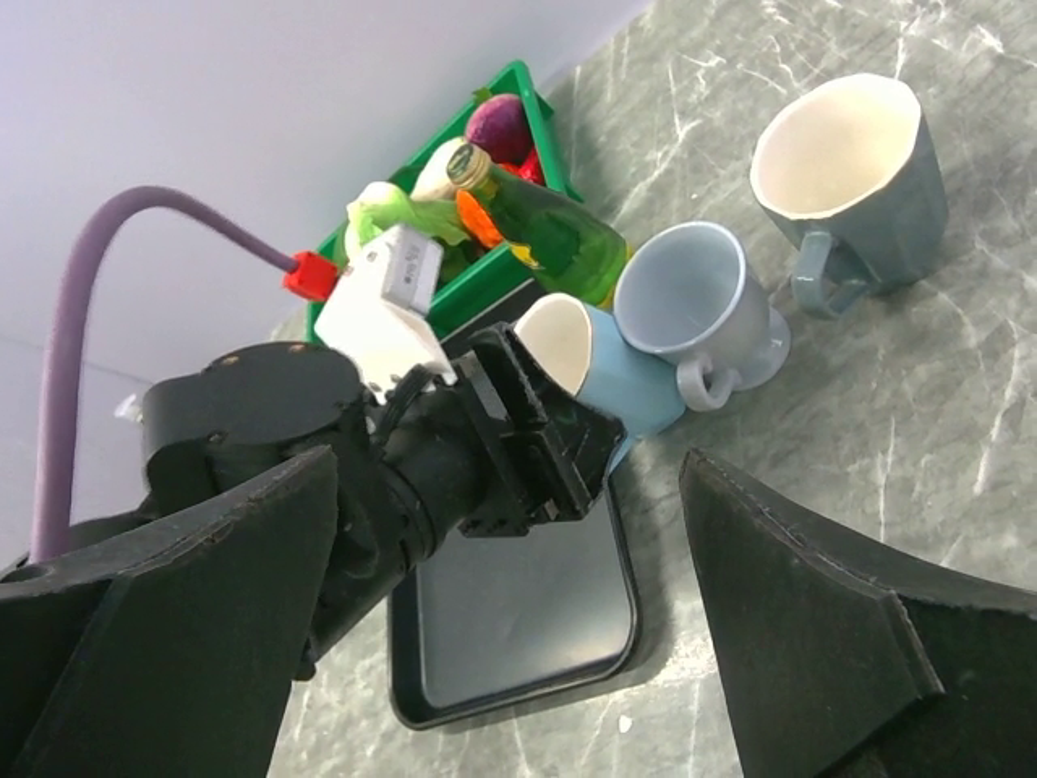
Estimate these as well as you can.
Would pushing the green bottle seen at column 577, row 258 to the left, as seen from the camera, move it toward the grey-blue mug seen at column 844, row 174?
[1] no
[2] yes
1
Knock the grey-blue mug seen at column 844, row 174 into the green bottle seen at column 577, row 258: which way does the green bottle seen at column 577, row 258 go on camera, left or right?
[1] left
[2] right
1
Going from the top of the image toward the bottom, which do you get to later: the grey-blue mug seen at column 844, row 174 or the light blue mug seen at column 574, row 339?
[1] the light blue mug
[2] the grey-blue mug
1
